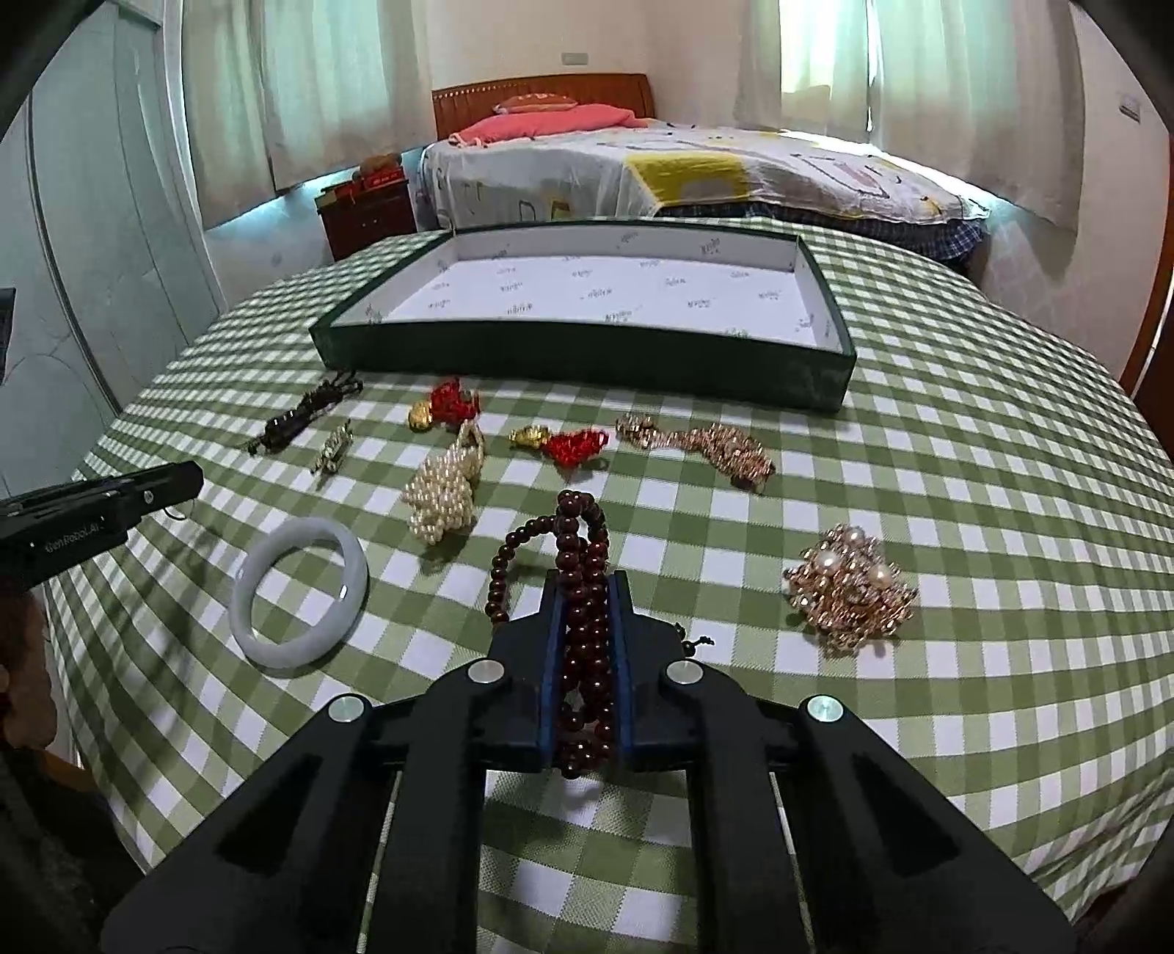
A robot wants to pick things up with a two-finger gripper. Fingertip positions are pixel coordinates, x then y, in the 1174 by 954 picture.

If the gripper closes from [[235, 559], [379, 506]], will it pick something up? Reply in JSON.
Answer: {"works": false, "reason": "slips"}

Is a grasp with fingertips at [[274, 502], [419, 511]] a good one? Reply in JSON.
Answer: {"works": false, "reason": "misses"}

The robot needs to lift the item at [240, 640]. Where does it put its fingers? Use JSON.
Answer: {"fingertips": [[233, 670], [365, 517]]}

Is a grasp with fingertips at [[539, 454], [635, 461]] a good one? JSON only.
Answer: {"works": false, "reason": "slips"}

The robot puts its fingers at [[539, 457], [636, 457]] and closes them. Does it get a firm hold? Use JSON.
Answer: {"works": false, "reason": "slips"}

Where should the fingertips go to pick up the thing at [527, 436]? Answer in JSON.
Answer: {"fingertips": [[555, 490], [608, 429]]}

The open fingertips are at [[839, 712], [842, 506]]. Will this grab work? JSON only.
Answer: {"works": false, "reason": "slips"}

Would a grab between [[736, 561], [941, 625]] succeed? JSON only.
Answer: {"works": true}

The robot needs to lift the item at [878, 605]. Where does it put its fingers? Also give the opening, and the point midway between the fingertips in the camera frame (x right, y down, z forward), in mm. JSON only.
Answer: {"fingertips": [[784, 532], [922, 640]], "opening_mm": 67, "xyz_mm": [93, 39, 134]}

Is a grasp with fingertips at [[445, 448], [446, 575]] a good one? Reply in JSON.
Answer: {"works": true}

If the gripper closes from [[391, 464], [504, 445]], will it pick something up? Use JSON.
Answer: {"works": false, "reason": "slips"}

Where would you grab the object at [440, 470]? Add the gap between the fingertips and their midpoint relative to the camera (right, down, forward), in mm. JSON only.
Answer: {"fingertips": [[387, 508], [501, 495]], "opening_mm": 50, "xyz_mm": [-59, 12, 176]}

